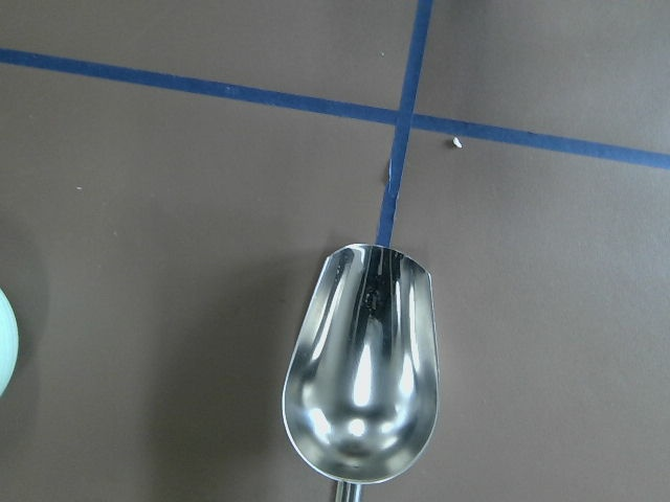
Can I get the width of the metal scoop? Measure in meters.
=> 0.095
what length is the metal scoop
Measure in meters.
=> 0.149
